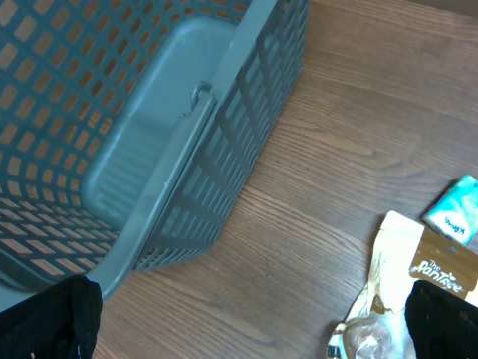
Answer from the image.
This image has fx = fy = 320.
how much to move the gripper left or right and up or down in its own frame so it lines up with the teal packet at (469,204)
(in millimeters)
The in-plane displacement from the gripper axis to the teal packet at (469,204) amounts to 258 mm right and 120 mm down.
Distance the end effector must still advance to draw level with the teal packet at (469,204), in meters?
In the gripper's forward direction, the gap from the tips to the teal packet at (469,204) measures 0.255 m.
